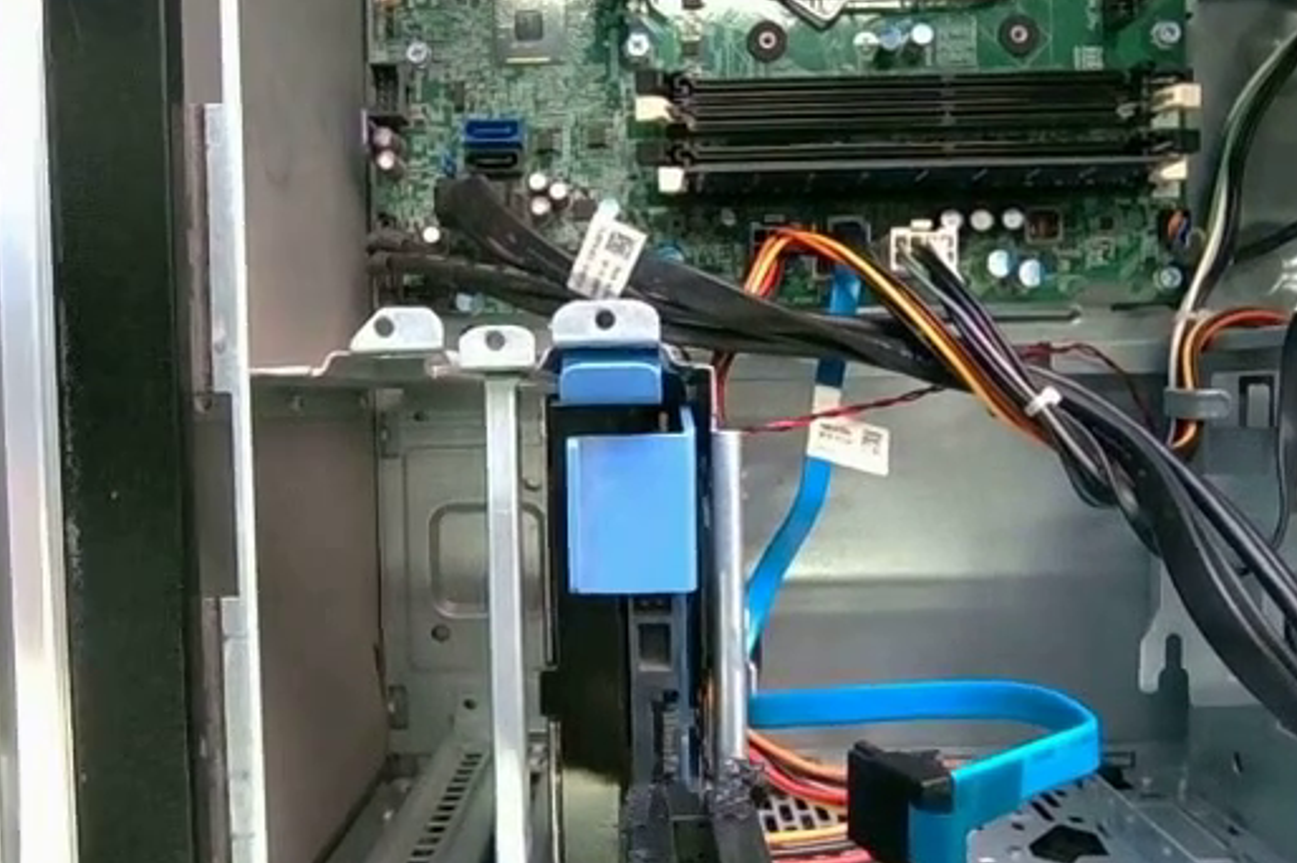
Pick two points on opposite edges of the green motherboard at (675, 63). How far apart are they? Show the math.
Actual size ≈ 24.0 cm
Opposite edges: (372, 63), (1184, 63)
Size in pixels = 1184 − 372 = 812 px
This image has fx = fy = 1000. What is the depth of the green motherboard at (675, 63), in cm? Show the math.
Distance = focal length × actual size / size in pixels = 1000 × 24.0 / 812 = 29.6 cm
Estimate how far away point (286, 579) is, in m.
0.233
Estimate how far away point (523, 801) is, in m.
0.170
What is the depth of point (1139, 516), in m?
0.234
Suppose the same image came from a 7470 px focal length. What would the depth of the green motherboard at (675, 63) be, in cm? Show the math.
Distance = focal length × actual size / size in pixels = 7470 × 24.0 / 812 = 220.8 cm
